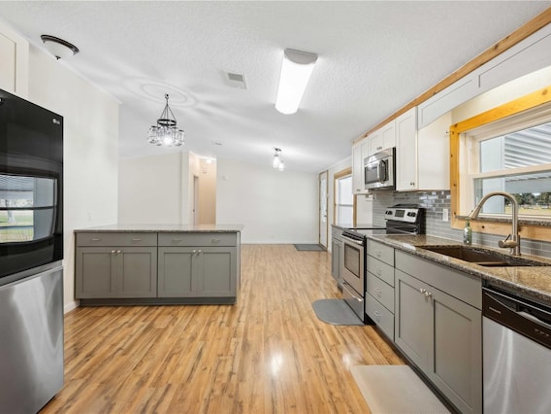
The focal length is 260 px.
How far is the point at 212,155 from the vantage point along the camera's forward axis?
305 inches

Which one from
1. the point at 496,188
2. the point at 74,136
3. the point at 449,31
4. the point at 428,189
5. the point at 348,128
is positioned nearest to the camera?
the point at 449,31

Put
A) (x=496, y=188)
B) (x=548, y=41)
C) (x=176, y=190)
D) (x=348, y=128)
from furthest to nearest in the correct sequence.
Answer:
1. (x=176, y=190)
2. (x=348, y=128)
3. (x=496, y=188)
4. (x=548, y=41)

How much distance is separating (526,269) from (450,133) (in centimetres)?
146

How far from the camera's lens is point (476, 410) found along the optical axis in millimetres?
1213

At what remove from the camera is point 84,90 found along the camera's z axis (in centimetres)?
313

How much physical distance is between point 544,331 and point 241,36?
228 cm

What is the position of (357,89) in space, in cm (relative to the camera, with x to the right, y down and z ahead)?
(78, -111, 248)

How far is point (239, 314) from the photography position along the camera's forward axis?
2.86m

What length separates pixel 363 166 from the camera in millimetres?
3640

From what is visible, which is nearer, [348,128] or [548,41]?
[548,41]

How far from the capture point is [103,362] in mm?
1986

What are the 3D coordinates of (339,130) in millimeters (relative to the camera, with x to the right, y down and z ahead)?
(912, -1086, 3731)

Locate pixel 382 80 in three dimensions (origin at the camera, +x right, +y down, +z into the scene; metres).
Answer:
(0.93, -1.09, 2.24)

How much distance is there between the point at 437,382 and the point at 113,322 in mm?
2834

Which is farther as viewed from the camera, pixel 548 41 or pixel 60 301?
pixel 60 301

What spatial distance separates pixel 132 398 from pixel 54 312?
27.2 inches

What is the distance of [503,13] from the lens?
1390 mm

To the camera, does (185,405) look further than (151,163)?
No

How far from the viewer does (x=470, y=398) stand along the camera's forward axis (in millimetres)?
1251

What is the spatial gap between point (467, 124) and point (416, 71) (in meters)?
0.61

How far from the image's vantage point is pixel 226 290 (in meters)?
3.08

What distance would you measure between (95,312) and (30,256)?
191cm
